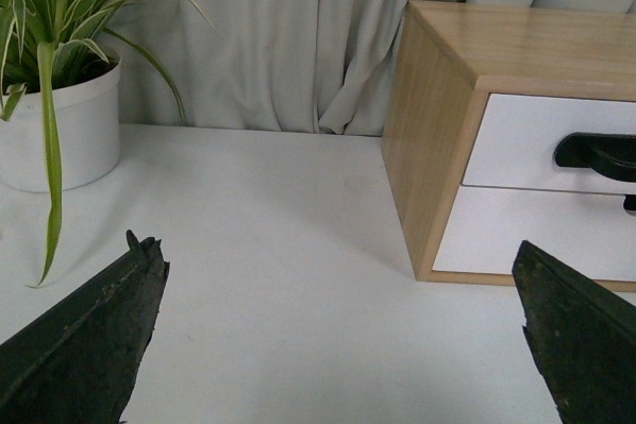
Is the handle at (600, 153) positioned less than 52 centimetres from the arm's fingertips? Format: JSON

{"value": true}

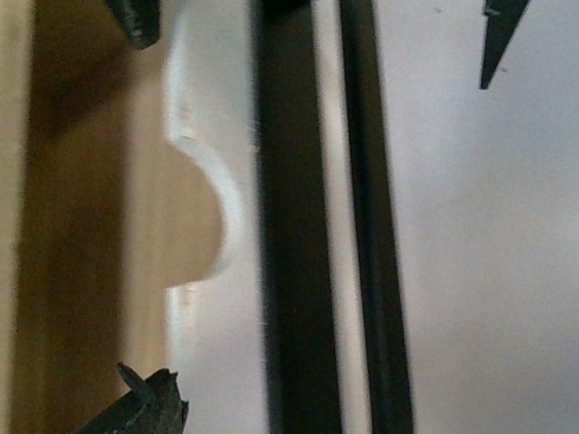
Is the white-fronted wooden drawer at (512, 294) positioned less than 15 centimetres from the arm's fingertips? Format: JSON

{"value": false}

